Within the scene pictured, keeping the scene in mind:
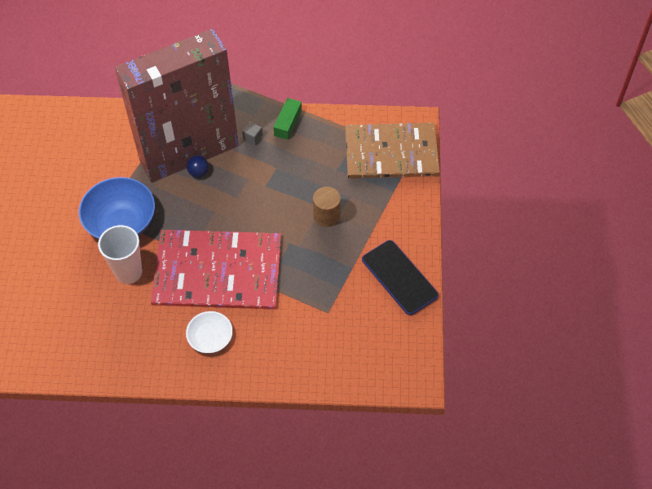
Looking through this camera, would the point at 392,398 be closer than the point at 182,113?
Yes

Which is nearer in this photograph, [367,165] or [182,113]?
[182,113]

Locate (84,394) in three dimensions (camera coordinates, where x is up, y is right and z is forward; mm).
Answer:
(-258, -416, 1792)

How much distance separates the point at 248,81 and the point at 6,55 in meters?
0.795

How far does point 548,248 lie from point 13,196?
1578mm

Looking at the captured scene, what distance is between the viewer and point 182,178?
2025mm

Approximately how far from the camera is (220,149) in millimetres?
2042

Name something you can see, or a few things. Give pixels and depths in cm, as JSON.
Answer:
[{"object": "box", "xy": [179, 103], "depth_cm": 187.4}, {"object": "book", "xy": [391, 150], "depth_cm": 204.2}]

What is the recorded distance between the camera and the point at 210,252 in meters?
1.925

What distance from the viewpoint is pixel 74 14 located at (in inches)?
135.87

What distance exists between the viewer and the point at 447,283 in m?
2.918

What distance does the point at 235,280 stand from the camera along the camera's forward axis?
74.56 inches

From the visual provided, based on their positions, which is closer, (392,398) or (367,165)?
(392,398)

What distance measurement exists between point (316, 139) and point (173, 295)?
0.440m

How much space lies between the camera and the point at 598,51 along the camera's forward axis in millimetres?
3356

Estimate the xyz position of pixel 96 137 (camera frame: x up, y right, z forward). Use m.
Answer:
(0.214, -0.458, 2.078)

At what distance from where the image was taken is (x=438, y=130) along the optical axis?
2.082 m

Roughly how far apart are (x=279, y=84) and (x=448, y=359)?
1.065 m
